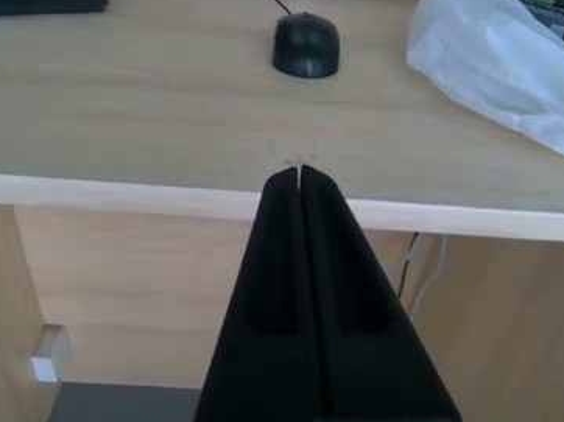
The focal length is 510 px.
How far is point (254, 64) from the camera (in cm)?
41.2
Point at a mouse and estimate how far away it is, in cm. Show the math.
Location: (306, 36)
Edges: (274, 43), (341, 48)
Size in pixels = sqrt((341 - 274)^2 + (48 - 43)^2) = 67 px
Physical size: about 5.4 cm
Depth = focal length * physical size / size in pixels = 510 * 5.4 / 67 = 41.1 cm
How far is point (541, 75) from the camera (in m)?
0.32
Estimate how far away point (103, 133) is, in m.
0.31
